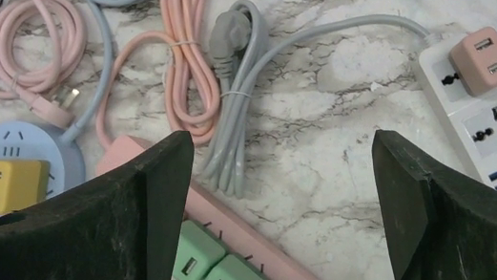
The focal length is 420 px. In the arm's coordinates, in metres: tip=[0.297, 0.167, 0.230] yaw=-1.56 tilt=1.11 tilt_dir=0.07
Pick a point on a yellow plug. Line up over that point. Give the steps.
Yellow plug: at (11, 189)
Going straight down, the gripper lands at: (322, 164)
Gap right in the picture ≈ -0.230 m
Gap up in the picture ≈ -0.020 m
Picture right, in the arm's axes = (cos(yaw), sin(yaw)) = (cos(-1.56), sin(-1.56)) = (0.011, -1.000)
Picture up, in the arm's axes = (-sin(yaw), cos(yaw)) = (1.000, 0.011)
Move = gap right × picture right + gap up × picture up = -0.230 × (0.011, -1.000) + (-0.020) × (1.000, 0.011) = (-0.023, 0.230) m
New position = tip + move = (0.297, 0.167) + (-0.023, 0.230) = (0.274, 0.397) m
Distance to move = √((-0.023)² + 0.230²) = 0.231 m
Lined up before the move (within 0.02 m)? 0.231 ≥ 0.02, so no
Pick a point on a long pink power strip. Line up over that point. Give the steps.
Long pink power strip: at (208, 211)
Going straight down, the gripper lands at: (322, 164)
Gap right in the picture ≈ -0.090 m
Gap up in the picture ≈ -0.037 m
Picture right, in the arm's axes = (cos(yaw), sin(yaw)) = (cos(-1.56), sin(-1.56)) = (0.011, -1.000)
Picture up, in the arm's axes = (-sin(yaw), cos(yaw)) = (1.000, 0.011)
Move = gap right × picture right + gap up × picture up = -0.090 × (0.011, -1.000) + (-0.037) × (1.000, 0.011) = (-0.038, 0.090) m
New position = tip + move = (0.297, 0.167) + (-0.038, 0.090) = (0.259, 0.257) m
Distance to move = √((-0.038)² + 0.090²) = 0.098 m
Lined up before the move (within 0.02 m)? 0.098 ≥ 0.02, so no
